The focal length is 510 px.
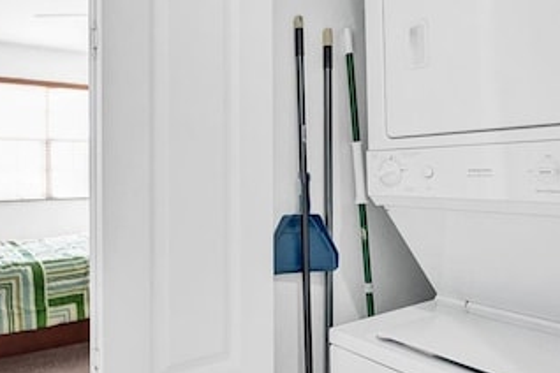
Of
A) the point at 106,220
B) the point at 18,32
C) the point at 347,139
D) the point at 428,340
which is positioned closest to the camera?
the point at 106,220

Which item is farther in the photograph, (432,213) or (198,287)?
(432,213)

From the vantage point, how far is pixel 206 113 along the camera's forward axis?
119 cm

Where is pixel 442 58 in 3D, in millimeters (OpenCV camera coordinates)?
(376, -306, 1295)

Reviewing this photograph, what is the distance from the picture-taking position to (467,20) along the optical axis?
1.25 metres

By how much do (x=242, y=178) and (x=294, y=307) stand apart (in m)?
0.46

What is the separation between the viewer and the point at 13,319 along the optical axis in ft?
9.85

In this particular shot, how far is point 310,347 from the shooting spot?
1476 mm

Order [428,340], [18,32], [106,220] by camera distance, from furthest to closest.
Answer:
[18,32]
[428,340]
[106,220]

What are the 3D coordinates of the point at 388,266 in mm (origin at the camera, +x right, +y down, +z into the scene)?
(329, 252, 1708)

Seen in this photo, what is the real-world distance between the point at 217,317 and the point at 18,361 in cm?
274

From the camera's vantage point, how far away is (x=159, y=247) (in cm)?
111

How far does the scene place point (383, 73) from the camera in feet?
4.70

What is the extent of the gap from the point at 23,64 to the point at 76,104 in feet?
2.45

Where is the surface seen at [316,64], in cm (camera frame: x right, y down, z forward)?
(10, -36, 153)

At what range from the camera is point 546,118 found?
1145 millimetres

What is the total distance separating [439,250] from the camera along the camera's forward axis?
1.47 meters

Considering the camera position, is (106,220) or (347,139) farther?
(347,139)

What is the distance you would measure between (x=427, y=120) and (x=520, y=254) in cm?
38

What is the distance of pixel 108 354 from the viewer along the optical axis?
1.04m

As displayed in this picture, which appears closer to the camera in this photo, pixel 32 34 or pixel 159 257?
pixel 159 257

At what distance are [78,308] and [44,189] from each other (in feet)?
8.81

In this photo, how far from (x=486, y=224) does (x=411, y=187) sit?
0.19 metres
